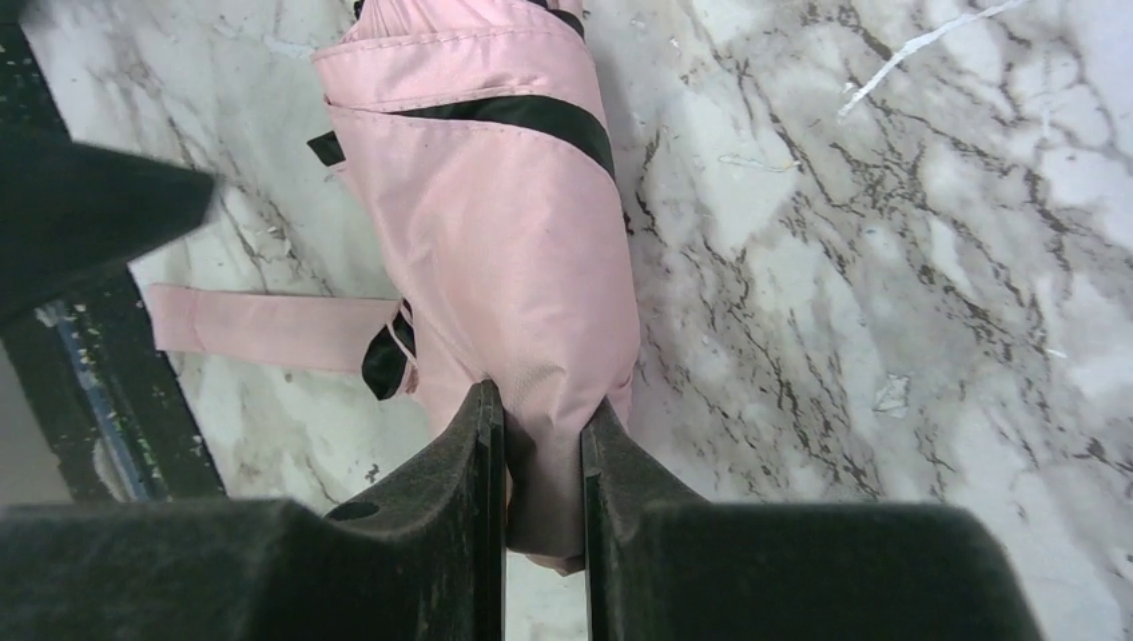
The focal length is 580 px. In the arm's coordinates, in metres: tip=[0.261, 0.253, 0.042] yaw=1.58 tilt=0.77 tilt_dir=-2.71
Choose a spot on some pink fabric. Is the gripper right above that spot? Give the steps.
Pink fabric: pixel (493, 206)
Spot straight below the gripper: (594, 365)
Error right in the picture ≈ -0.004 m
Error up in the picture ≈ 0.048 m
Picture right, in the arm's axes = (cos(yaw), sin(yaw)) = (cos(1.58), sin(1.58)) = (-0.009, 1.000)
Picture up, in the arm's axes = (-sin(yaw), cos(yaw)) = (-1.000, -0.009)
Move = error right × picture right + error up × picture up = -0.004 × (-0.009, 1.000) + 0.048 × (-1.000, -0.009) = (-0.048, -0.004) m
Target = tip + move = (0.261, 0.253) + (-0.048, -0.004) = (0.213, 0.249) m
Distance to move = √((-0.048)² + (-0.004)²) = 0.048 m
Lined up (within 0.02 m)? 0.048 ≥ 0.02, so no
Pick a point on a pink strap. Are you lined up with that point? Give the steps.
Pink strap: pixel (305, 333)
Spot straight below the gripper: (594, 365)
Error right in the picture ≈ -0.120 m
Error up in the picture ≈ 0.002 m
Picture right, in the arm's axes = (cos(yaw), sin(yaw)) = (cos(1.58), sin(1.58)) = (-0.009, 1.000)
Picture up, in the arm's axes = (-sin(yaw), cos(yaw)) = (-1.000, -0.009)
Move = error right × picture right + error up × picture up = -0.120 × (-0.009, 1.000) + 0.002 × (-1.000, -0.009) = (-0.001, -0.120) m
Target = tip + move = (0.261, 0.253) + (-0.001, -0.120) = (0.260, 0.133) m
Distance to move = √((-0.001)² + (-0.120)²) = 0.120 m
Lined up (within 0.02 m)? 0.120 ≥ 0.02, so no
